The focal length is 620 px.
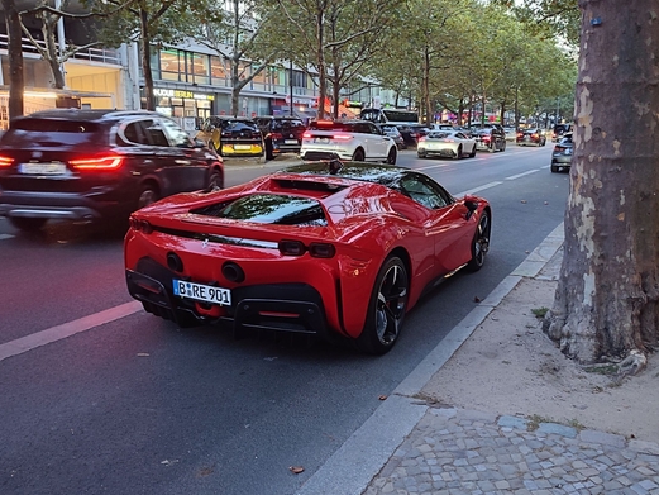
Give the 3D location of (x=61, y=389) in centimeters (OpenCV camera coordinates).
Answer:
(-173, 91, 407)

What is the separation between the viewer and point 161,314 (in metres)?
5.00

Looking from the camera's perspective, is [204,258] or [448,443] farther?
[204,258]

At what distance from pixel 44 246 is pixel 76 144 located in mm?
1367

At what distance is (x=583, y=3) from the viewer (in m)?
4.41

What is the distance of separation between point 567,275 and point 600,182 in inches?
29.5

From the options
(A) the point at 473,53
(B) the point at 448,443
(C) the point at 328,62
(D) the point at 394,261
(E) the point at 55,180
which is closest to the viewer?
(B) the point at 448,443

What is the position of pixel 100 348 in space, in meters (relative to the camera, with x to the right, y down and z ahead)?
(-1.73, 0.77, 4.76)

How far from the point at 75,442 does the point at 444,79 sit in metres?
54.7

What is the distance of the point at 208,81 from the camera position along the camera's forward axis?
5188cm

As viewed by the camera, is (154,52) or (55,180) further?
(154,52)

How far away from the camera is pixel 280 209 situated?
492 cm

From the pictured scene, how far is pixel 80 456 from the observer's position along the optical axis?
10.9ft

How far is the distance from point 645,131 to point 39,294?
5.43 meters

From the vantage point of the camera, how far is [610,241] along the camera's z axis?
438 cm

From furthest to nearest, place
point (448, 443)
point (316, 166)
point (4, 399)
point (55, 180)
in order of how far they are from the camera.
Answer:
point (55, 180) > point (316, 166) > point (4, 399) > point (448, 443)

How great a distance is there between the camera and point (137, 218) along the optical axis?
486cm

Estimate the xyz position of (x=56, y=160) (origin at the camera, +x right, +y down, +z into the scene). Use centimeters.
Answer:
(-348, -111, 808)

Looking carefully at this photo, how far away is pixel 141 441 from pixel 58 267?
4.24 meters

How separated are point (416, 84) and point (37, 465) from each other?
5751cm

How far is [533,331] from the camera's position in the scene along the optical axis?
5.09m

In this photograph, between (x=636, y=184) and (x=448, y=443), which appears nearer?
(x=448, y=443)

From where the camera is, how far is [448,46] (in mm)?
42850
